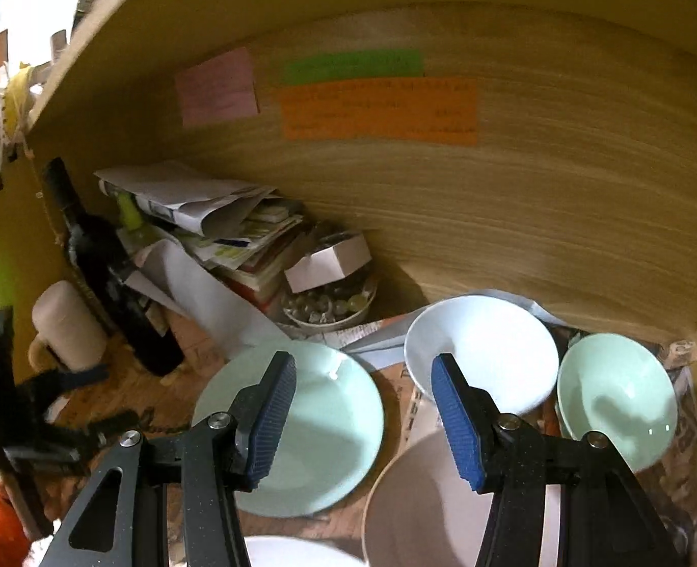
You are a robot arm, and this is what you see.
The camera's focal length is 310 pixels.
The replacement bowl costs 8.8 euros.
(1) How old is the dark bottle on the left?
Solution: The photo doesn't show how old the bottle is, so I can't tell.
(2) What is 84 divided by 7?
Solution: 84 divided by 7 is 12.
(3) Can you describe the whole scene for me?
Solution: Several plates and bowls in pale green, white and a pinkish tone sit on a cluttered surface in front of a wood-grain panel with coloured paper notes on it. Behind them are a dark bottle, a stack of papers and a small bowl of round objects with a pale box on top. Black gripper fingers with blue ribbed pads reach in from the bottom edge.
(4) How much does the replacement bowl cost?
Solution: The replacement bowl costs 8.8 euros.
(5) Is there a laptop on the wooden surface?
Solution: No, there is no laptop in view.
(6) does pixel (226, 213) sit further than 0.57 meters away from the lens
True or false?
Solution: False.
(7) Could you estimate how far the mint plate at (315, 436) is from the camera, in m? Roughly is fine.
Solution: 0.26 meters.
